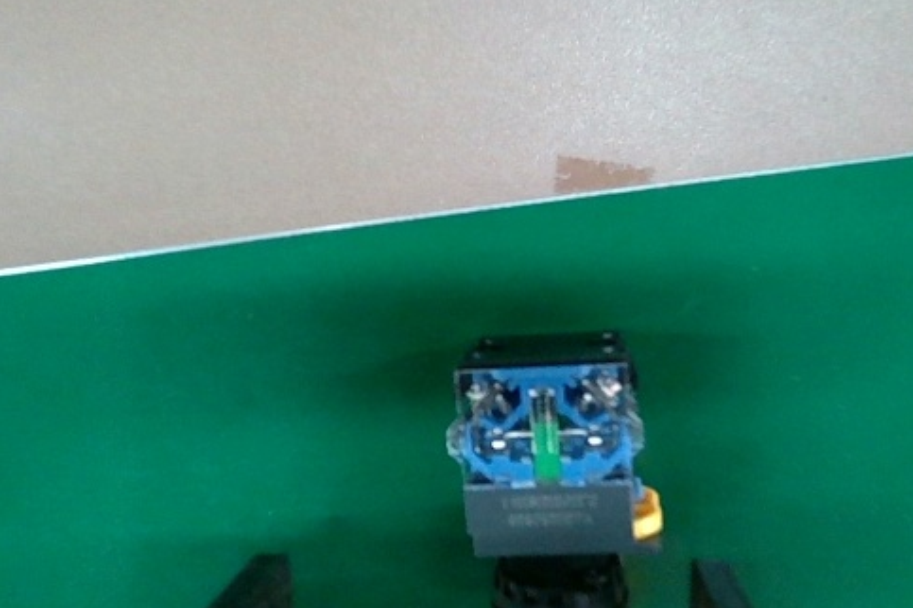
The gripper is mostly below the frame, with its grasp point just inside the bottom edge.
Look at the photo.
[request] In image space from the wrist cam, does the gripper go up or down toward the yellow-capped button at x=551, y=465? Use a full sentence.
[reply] Seen from the hand camera, aiming at the yellow-capped button at x=551, y=465 calls for a shift up.
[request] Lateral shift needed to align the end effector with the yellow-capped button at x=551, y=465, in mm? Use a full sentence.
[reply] Taken left-right from the claw, the yellow-capped button at x=551, y=465 is located 12 mm to the right.
